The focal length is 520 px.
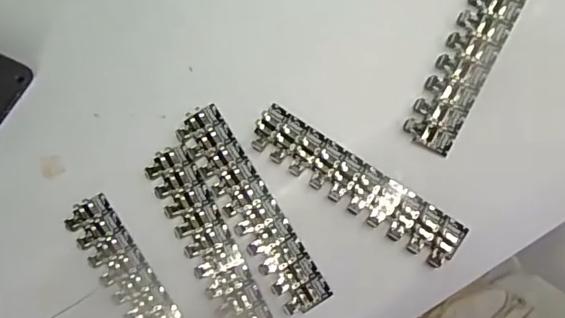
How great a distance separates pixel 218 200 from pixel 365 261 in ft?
0.254

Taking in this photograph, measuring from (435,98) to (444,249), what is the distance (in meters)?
0.071

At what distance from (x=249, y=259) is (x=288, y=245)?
0.020m

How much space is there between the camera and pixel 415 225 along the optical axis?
0.242 m

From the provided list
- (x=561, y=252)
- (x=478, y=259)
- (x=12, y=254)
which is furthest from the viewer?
(x=561, y=252)

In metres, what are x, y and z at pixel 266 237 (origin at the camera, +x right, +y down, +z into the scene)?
(-0.007, 0.038, 0.250)

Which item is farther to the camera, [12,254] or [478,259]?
[12,254]

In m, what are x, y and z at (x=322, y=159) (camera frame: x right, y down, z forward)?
(0.019, 0.000, 0.249)

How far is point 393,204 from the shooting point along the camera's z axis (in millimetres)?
244

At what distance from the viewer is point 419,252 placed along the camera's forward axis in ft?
0.788

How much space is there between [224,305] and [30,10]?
0.192 metres

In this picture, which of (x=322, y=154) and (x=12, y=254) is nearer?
(x=322, y=154)

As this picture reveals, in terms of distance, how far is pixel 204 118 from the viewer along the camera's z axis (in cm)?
26.2

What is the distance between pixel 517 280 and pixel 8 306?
1.061 feet

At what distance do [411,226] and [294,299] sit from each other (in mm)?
65

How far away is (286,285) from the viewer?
0.247m

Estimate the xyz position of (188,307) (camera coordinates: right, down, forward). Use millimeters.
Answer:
(-46, 73, 252)

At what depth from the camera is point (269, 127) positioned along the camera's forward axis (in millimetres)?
255

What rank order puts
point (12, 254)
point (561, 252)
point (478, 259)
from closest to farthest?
point (478, 259) → point (12, 254) → point (561, 252)

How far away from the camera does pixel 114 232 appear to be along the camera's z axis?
0.861ft

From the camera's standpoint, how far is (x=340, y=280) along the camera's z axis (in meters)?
0.246

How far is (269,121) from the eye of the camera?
0.255m

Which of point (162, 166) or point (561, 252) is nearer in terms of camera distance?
point (162, 166)
